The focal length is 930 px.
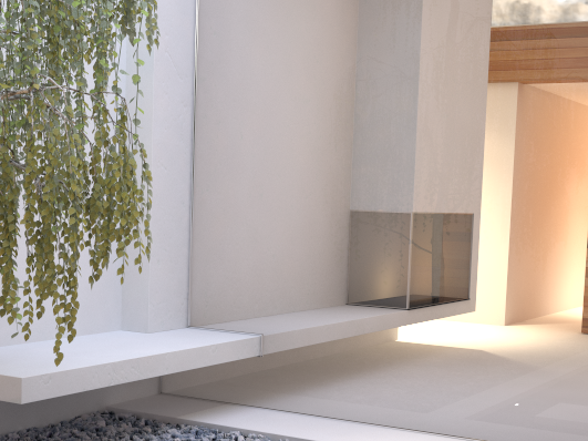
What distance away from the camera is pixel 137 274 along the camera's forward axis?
5036 millimetres

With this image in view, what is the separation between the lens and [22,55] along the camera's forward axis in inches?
118

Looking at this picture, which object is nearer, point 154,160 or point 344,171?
point 344,171

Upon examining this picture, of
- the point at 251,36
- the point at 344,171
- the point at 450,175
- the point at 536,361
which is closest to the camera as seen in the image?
the point at 536,361

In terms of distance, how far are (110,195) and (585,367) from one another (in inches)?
86.6

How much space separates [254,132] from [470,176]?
4.14ft

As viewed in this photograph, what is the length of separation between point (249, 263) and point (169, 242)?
0.44 metres

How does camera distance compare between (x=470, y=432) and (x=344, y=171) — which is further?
(x=344, y=171)

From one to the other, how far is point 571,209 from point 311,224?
54.2 inches

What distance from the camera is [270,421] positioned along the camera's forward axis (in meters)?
4.65

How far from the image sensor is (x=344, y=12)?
465 centimetres

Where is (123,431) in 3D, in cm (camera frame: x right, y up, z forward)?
(-78, -101, 461)

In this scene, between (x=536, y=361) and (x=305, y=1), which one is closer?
(x=536, y=361)

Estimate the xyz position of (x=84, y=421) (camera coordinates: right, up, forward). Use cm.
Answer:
(-99, -99, 477)

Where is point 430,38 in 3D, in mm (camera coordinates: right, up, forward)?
(618, 847, 4376)

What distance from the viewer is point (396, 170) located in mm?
4475

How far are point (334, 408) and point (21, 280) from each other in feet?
5.22

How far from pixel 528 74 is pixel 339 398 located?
1821 millimetres

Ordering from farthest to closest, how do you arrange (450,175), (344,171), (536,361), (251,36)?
(251,36) → (344,171) → (450,175) → (536,361)

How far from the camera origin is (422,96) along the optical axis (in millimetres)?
4396

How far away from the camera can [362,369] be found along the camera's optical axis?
4576 millimetres

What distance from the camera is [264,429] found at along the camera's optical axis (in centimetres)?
449

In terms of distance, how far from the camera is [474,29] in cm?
424
